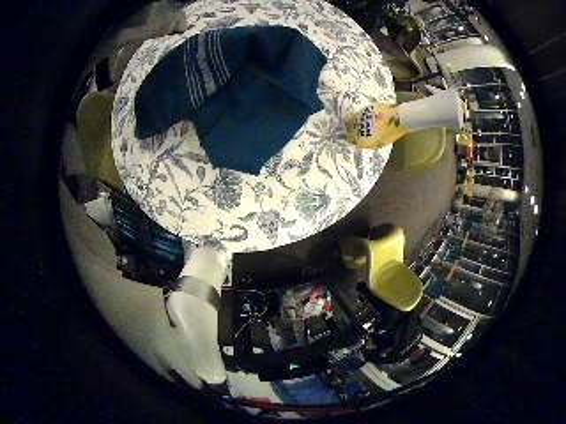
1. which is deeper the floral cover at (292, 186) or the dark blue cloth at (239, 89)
The floral cover.
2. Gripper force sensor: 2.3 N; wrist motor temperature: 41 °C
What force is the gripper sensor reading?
2.3 N
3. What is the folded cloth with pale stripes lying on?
The table with the floral cover
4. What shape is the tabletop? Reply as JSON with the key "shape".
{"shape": "round"}
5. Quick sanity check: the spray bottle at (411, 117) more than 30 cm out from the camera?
No.
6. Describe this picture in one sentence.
A fisheye view of a room shows a round table with a floral-patterned cover and a dark teal striped cloth lying on it, with a yellow and white bottle-like object at its edge, yellow chairs nearby and cluttered equipment around.
